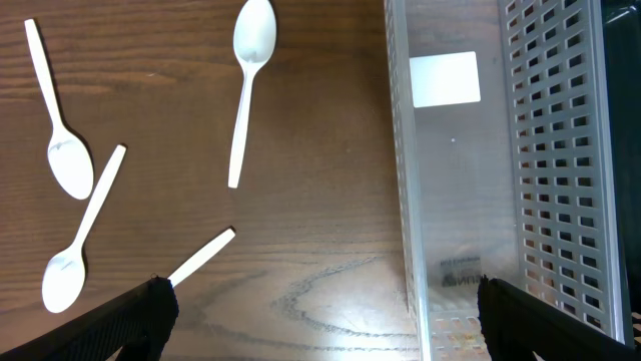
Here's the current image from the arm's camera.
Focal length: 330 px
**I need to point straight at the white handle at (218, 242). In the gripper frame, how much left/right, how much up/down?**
left: 9.5 cm, down: 10.8 cm

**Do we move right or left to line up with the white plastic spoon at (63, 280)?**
left

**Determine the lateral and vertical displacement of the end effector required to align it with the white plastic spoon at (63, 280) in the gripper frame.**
left: 24.0 cm, down: 14.1 cm

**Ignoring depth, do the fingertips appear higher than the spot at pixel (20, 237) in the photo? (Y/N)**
N

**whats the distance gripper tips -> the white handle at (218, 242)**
22.4 cm

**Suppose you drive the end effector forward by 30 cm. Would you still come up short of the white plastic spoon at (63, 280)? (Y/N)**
N

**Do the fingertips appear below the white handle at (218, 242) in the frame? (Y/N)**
Y

